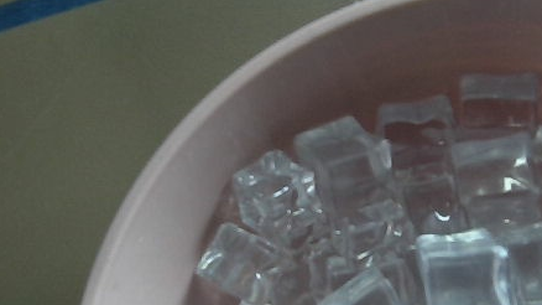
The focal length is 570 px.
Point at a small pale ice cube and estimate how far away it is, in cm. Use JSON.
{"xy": [238, 256], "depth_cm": 17.1}
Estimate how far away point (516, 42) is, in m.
0.15
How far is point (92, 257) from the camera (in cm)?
23.0
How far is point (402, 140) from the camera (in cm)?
17.3
